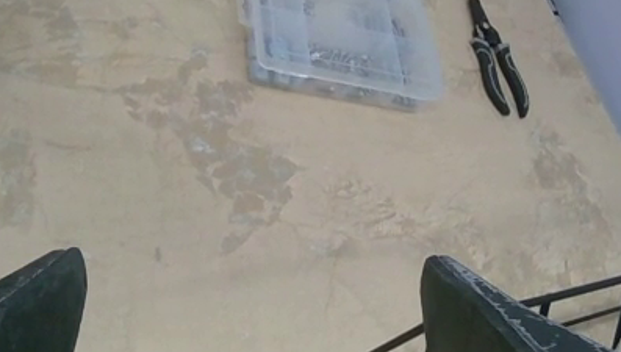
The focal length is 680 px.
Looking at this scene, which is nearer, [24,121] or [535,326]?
[535,326]

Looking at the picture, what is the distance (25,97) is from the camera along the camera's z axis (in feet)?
1.726

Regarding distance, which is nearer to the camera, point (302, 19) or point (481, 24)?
point (302, 19)

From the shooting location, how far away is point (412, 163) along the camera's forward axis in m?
0.684

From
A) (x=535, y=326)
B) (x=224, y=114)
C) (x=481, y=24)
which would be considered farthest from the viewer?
(x=481, y=24)

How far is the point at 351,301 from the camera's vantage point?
1.894 feet

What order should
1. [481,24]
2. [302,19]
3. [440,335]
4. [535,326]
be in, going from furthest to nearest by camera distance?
[481,24], [302,19], [440,335], [535,326]

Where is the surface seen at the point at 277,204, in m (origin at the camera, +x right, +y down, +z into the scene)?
(-0.030, 0.024, 0.589)

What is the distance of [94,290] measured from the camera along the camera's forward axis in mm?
483

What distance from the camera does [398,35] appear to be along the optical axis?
70.9 centimetres

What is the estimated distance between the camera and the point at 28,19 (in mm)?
560

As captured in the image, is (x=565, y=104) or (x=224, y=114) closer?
(x=224, y=114)

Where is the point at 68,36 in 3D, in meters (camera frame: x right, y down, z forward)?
(-0.210, -0.120, 0.570)

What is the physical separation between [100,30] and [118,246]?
8.02 inches

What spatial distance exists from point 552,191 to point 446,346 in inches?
26.83

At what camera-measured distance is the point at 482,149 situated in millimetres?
741

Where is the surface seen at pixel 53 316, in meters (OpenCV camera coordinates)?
(-0.048, 0.026, 0.126)

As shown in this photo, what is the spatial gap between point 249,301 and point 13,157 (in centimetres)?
21.2

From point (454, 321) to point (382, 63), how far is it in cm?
58.7

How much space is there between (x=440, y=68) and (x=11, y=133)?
42.4 centimetres

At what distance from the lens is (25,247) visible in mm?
474

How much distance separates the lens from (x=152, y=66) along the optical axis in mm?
595

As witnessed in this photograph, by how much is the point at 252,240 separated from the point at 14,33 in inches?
10.32
